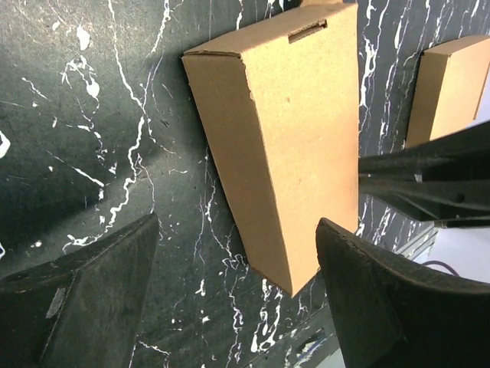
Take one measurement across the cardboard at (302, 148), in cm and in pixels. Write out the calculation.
Real span ~ 10.5 cm
Endpoints: (219, 175), (358, 131)
Apparent span = sqrt((358 - 219)**2 + (175 - 131)**2) = 146 px
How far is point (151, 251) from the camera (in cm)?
14.0
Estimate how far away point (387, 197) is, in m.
0.260
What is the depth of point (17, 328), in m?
0.056
